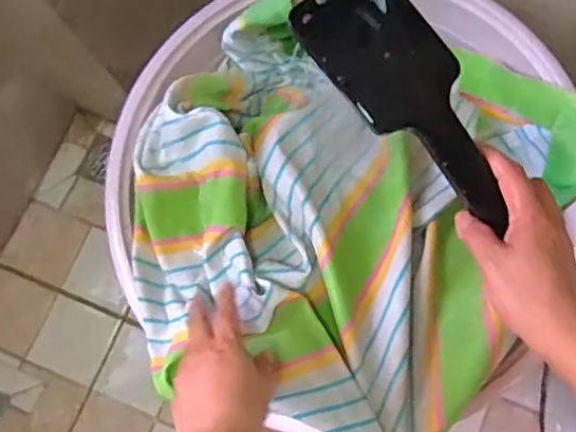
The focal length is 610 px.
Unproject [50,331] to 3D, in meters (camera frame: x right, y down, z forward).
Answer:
(-0.470, 0.230, 1.274)

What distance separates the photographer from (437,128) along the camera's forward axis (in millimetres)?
428

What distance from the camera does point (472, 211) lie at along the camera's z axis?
442 mm

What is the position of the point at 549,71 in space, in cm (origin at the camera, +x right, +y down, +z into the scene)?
(29.7, -16.4, 66.2)

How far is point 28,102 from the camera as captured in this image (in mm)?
1199

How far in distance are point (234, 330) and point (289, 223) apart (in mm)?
161

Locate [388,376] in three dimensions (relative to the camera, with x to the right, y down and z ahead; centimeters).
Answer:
(9.5, 14.9, 56.3)

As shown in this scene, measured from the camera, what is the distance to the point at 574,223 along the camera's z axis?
0.651 metres

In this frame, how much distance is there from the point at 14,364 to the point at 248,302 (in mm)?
856

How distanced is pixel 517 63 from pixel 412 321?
0.322 metres

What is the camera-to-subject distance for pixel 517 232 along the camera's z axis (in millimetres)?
400

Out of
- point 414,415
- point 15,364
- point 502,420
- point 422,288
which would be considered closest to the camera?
point 414,415

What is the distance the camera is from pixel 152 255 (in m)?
0.660

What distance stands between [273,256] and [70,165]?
34.55 inches

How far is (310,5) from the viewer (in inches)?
16.53

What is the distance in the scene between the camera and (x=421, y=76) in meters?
0.416

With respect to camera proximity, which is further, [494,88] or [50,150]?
[50,150]

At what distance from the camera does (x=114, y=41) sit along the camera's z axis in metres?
0.931

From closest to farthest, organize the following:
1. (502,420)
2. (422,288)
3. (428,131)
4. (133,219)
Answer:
(428,131)
(422,288)
(133,219)
(502,420)

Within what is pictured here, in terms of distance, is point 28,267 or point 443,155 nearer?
point 443,155

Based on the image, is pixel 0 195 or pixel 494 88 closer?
pixel 494 88

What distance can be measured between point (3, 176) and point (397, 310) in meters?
0.922

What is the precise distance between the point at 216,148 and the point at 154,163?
90 millimetres
